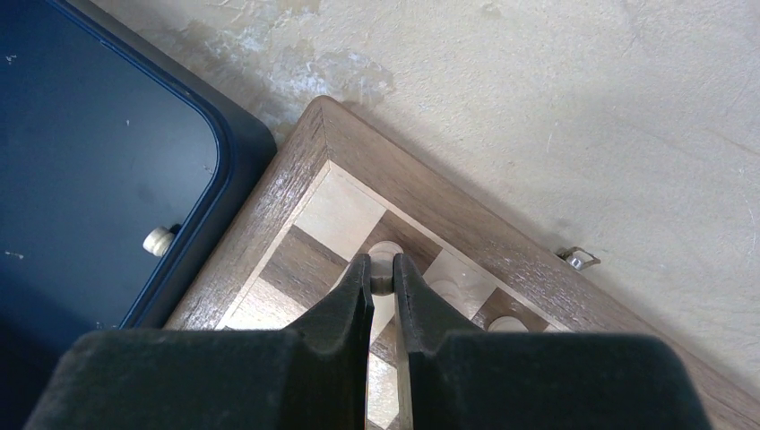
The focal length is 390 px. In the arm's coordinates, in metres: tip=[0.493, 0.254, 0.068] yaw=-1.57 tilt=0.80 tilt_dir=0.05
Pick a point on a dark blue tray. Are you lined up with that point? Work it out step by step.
Dark blue tray: at (135, 154)
Where the gripper would land if lowered straight down: (389, 241)
Error right in the image ~ -0.129 m
Error up in the image ~ 0.045 m
Image right, in the arm's axes = (cos(yaw), sin(yaw)) = (cos(-1.57), sin(-1.57)) = (0.001, -1.000)
Image up, in the arm's axes = (-sin(yaw), cos(yaw)) = (1.000, 0.001)
Move = error right * image right + error up * image up = -0.129 * (0.001, -1.000) + 0.045 * (1.000, 0.001) = (0.045, 0.129) m
Target = tip + move = (0.493, 0.254) + (0.045, 0.129) = (0.538, 0.383) m
Distance to move = sqrt(0.045**2 + 0.129**2) = 0.137 m
Lined up (within 0.02 m)? 0.137 >= 0.02, so no
